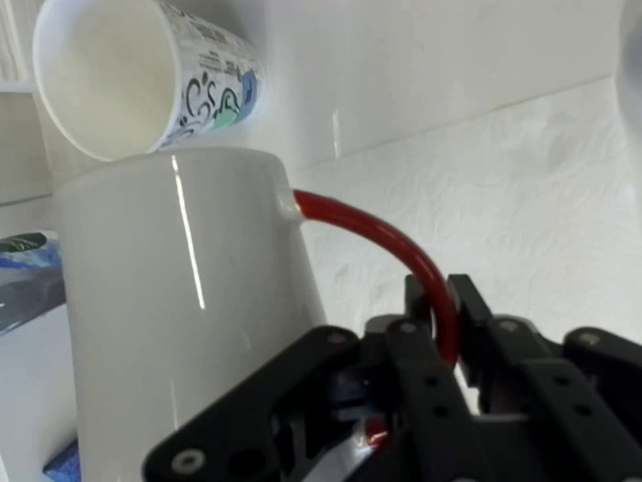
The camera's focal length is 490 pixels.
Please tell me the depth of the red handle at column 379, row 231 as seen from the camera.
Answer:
149 mm
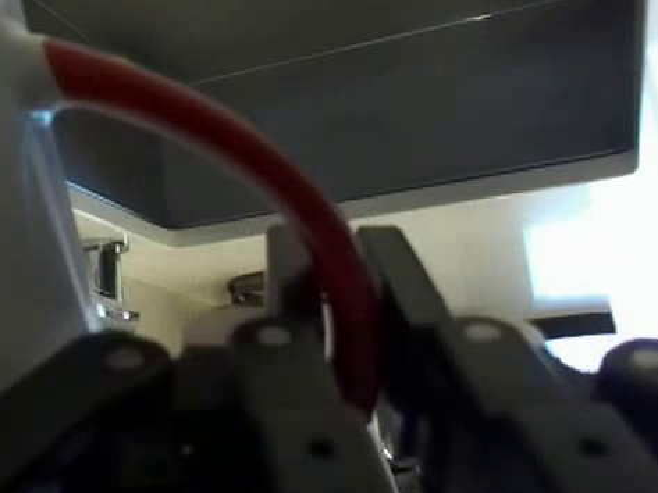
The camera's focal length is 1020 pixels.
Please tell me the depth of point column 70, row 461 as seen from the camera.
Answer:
103 mm
